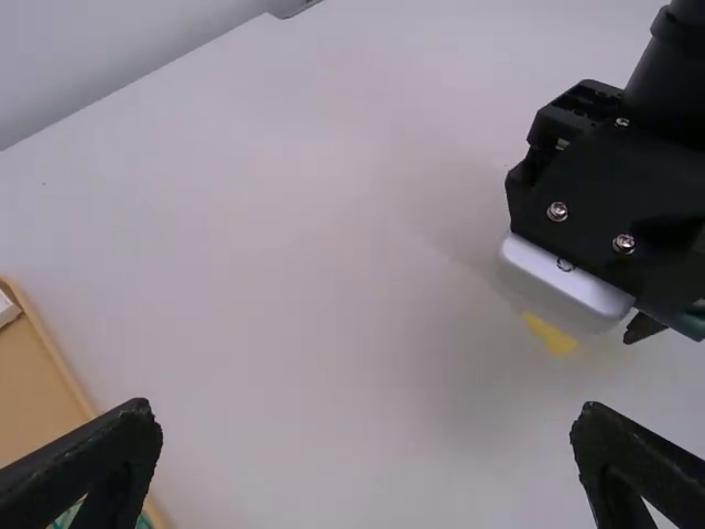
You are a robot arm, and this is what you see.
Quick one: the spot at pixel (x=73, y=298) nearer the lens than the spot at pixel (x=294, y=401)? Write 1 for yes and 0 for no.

0

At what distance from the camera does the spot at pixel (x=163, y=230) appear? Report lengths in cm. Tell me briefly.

The camera is 30.9 cm from the spot at pixel (x=163, y=230).

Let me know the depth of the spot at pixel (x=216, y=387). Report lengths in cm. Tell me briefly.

The camera is 24.6 cm from the spot at pixel (x=216, y=387).

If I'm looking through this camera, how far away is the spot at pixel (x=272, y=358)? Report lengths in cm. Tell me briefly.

25.3 cm, roughly.

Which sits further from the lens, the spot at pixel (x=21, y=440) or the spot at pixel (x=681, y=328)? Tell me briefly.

My answer is the spot at pixel (x=21, y=440).

